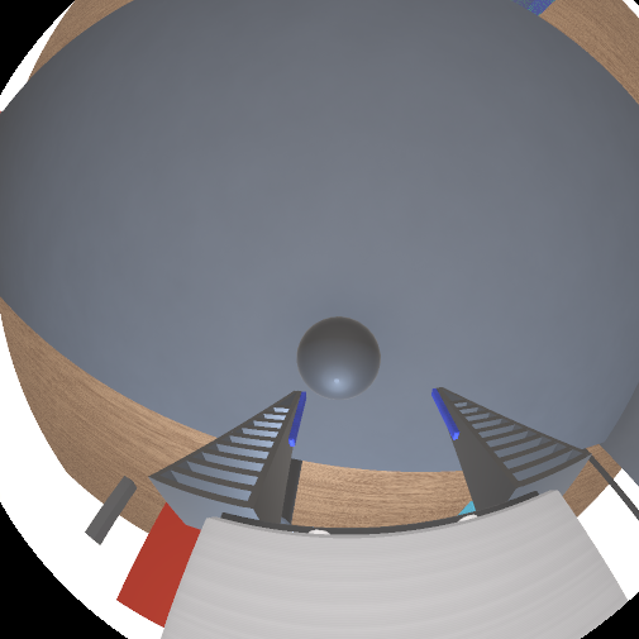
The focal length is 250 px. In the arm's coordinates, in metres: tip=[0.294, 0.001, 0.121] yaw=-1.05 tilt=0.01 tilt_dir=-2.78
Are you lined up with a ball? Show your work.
Ball: pixel (338, 358)
Going straight down, the gripper lands at: (366, 366)
Error right in the image: about -0.017 m
Error up in the image: about 0.007 m
Image right, in the arm's axes = (cos(yaw), sin(yaw)) = (cos(-1.05), sin(-1.05)) = (0.498, -0.867)
Image up, in the arm's axes = (-sin(yaw), cos(yaw)) = (0.867, 0.498)
Move = error right * image right + error up * image up = -0.017 * (0.498, -0.867) + 0.007 * (0.867, 0.498) = (-0.002, 0.018) m
Target = tip + move = (0.294, 0.001) + (-0.002, 0.018) = (0.292, 0.019) m
Length of the move = sqrt((-0.002)^2 + 0.018^2) = 0.018 m
Lined up (within 0.02 m)? 0.018 < 0.02, so yes
